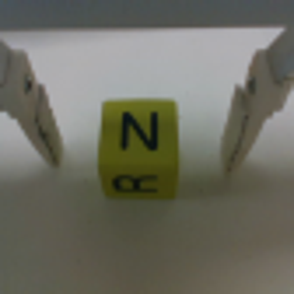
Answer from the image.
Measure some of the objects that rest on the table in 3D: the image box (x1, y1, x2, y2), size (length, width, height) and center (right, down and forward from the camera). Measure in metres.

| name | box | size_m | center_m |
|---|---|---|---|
| yellow letter cube | [98, 98, 178, 200] | [0.036, 0.034, 0.034] | [-0.003, 0.002, 0.172] |

